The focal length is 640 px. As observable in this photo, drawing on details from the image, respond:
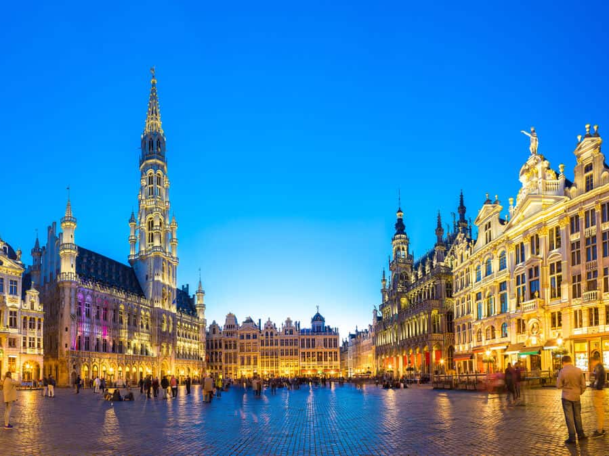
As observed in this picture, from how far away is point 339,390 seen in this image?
63650 millimetres

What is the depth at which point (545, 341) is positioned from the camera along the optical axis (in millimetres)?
52353

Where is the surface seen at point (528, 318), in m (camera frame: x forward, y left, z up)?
(55.85, -19.53, -7.96)

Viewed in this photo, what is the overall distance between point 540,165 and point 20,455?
163ft

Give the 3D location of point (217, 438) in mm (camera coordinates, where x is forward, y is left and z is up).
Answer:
(17639, 2430, -5865)

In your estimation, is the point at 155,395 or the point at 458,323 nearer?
the point at 155,395

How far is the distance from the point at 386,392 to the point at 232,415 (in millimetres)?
25727

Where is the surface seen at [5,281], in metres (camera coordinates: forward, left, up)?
(75.18, 35.56, -6.33)

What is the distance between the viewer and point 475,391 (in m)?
45.8

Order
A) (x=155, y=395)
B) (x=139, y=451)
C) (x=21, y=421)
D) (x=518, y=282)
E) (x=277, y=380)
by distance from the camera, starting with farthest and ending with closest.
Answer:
(x=277, y=380), (x=518, y=282), (x=155, y=395), (x=21, y=421), (x=139, y=451)

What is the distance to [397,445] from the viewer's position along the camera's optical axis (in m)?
15.4

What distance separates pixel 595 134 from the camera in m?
47.8

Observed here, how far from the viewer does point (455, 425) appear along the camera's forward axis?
1946cm

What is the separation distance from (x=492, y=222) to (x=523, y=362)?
15.1m

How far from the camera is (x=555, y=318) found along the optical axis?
52176 mm

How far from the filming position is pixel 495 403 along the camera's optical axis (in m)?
29.6

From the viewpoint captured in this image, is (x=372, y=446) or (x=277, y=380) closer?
(x=372, y=446)

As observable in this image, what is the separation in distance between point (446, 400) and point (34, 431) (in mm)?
22002

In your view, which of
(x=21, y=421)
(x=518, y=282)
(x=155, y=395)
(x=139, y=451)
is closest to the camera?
(x=139, y=451)

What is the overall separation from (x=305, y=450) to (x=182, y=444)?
3.49 metres

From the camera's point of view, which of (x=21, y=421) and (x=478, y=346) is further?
(x=478, y=346)

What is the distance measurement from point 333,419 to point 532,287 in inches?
1448

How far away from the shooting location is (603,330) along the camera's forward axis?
149ft
